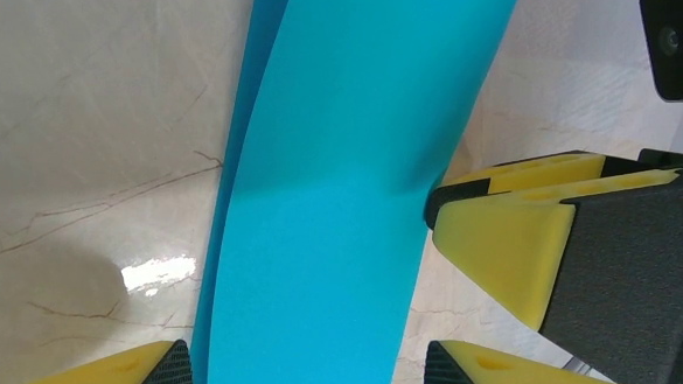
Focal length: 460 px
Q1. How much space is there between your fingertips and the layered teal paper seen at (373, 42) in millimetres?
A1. 80 millimeters

